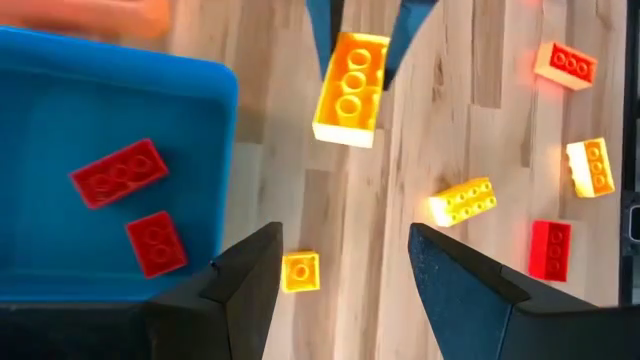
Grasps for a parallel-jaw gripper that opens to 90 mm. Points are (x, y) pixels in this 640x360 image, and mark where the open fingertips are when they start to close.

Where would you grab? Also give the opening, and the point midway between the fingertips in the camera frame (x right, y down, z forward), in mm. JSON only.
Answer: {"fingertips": [[543, 39], [579, 94]], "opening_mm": 82, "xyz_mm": [292, -141, 390]}

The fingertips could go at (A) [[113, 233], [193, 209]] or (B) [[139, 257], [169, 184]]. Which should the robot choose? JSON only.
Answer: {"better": "A", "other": "blocked"}

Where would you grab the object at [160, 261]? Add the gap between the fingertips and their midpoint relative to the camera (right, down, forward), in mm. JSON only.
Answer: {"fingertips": [[124, 247], [187, 212]], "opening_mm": 60, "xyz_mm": [-146, 41, 285]}

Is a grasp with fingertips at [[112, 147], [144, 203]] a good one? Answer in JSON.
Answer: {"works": true}

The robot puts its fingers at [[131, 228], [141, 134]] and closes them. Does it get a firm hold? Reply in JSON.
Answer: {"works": false, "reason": "blocked"}

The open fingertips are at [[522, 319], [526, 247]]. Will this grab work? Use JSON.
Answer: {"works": false, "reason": "finger_hits_object"}

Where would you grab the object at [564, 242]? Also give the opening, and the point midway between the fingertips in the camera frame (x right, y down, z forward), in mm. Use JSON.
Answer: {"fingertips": [[542, 212], [545, 286]], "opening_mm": 85, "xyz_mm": [257, 77, 372]}

